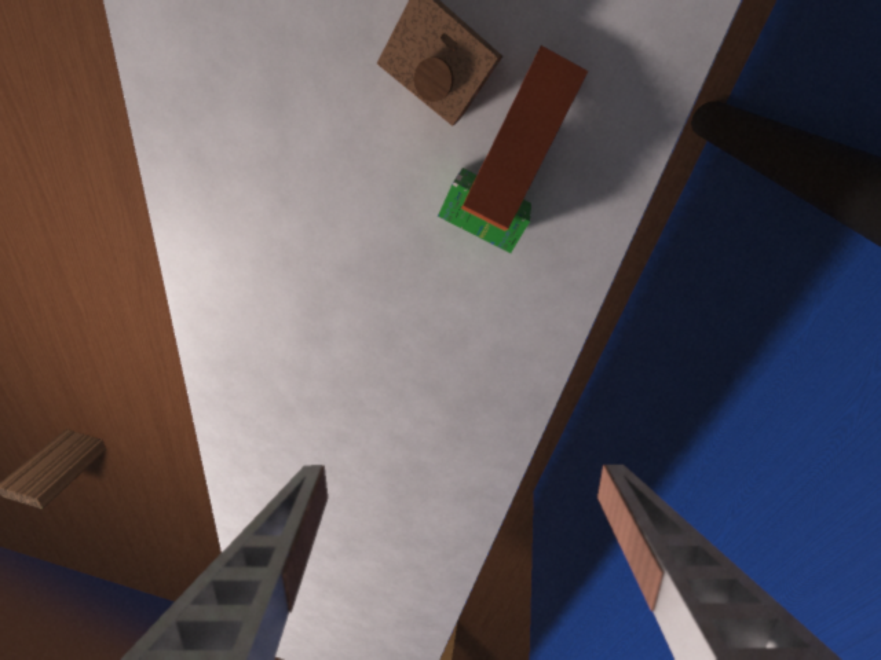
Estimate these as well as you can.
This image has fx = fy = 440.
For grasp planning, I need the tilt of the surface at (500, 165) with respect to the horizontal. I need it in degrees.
27
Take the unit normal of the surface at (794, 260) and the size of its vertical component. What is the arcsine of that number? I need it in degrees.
0
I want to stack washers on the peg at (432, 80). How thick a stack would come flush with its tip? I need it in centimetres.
1.1
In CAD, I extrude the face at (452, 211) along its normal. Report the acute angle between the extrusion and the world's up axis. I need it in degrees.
0
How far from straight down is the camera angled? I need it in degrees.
35
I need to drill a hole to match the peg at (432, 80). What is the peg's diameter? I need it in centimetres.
3.4
